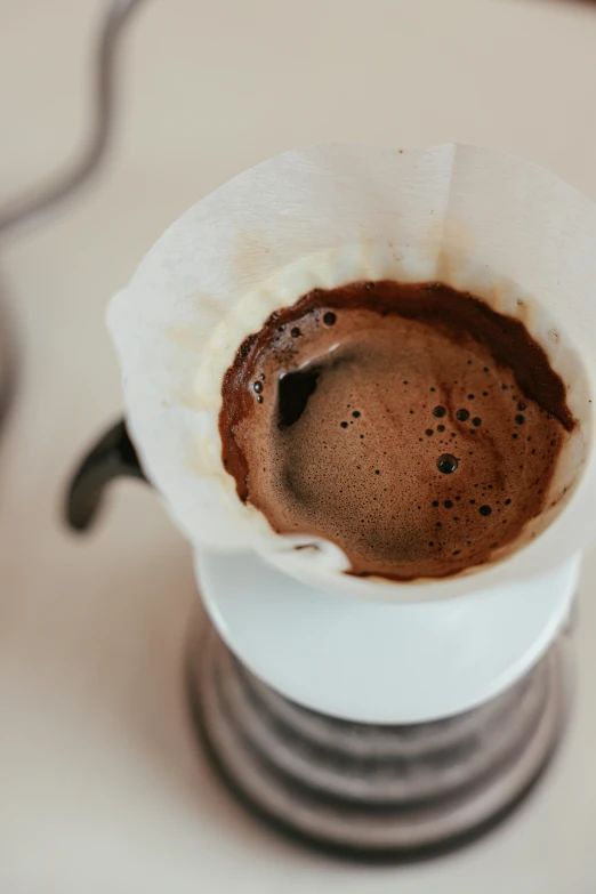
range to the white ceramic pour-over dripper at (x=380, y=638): 38.1 cm
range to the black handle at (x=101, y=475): 37.0 cm
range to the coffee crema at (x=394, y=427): 37.8 cm
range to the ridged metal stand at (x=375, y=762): 44.6 cm
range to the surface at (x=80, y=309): 56.7 cm
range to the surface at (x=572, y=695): 49.1 cm
